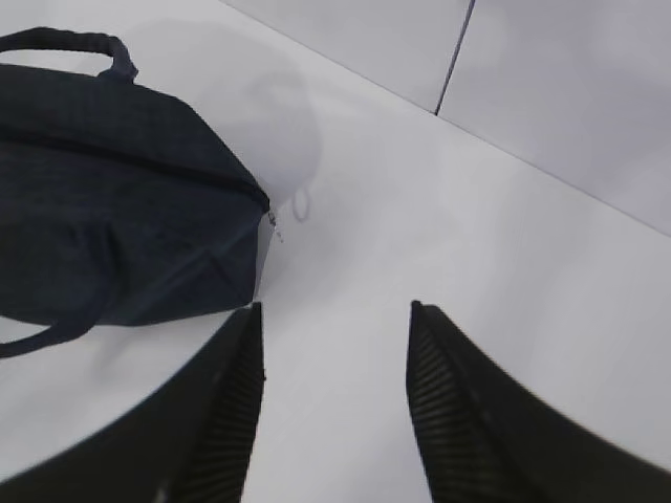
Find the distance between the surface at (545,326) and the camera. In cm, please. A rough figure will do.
43 cm.
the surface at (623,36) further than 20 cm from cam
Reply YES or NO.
YES
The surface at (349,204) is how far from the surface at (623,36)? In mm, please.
roughly 246 mm
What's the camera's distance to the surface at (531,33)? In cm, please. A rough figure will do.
36 cm, roughly.
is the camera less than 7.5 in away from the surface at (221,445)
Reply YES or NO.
YES
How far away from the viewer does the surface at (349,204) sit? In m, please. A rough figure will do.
Estimated at 0.47 m.
